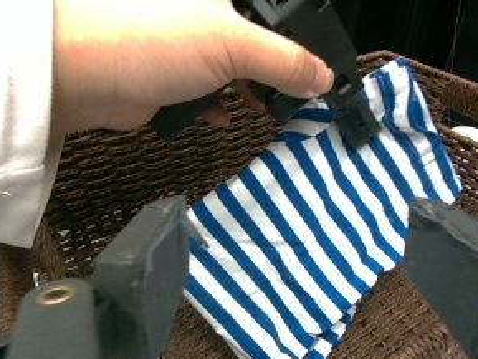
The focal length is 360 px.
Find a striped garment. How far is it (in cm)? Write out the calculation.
Position in the image: (300, 224)
Edges: (218, 333), (417, 86)
Apparent size = √((417 − 218)² + (333 − 86)²) = 317 px
Real size ≈ 20.4 cm
Depth = focal length × real size ÷ apparent size = 360 × 20.4 ÷ 317 = 23.2 cm
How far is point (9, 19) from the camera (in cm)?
12.6
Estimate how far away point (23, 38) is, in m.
0.13
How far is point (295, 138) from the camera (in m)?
0.23
